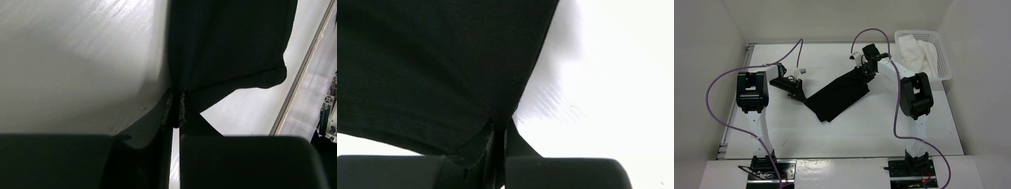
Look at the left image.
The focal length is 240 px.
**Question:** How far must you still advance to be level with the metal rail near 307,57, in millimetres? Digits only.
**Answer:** 205

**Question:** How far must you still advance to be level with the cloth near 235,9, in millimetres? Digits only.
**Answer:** 67

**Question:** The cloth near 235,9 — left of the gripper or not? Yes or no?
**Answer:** No.

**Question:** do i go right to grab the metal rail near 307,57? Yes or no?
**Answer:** Yes.

